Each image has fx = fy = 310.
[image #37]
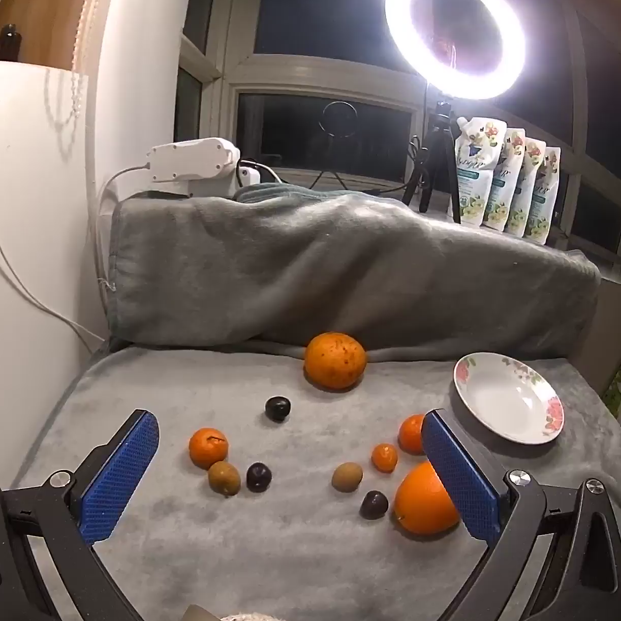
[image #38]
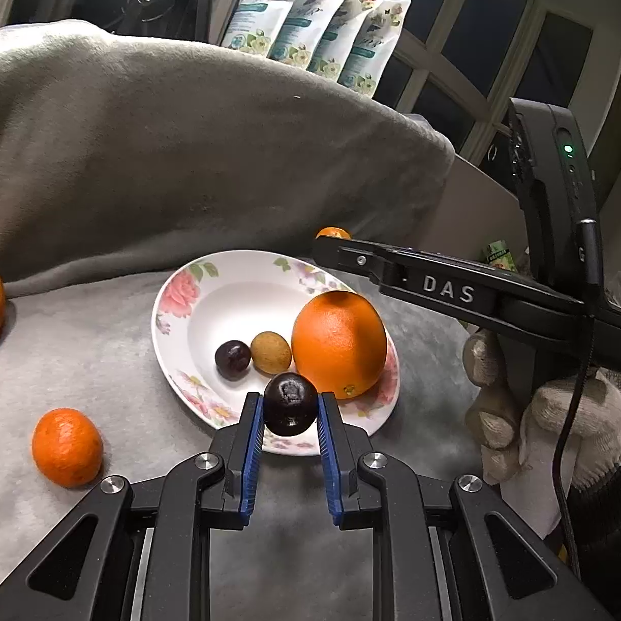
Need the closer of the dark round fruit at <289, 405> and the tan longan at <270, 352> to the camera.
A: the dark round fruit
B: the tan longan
A: the dark round fruit
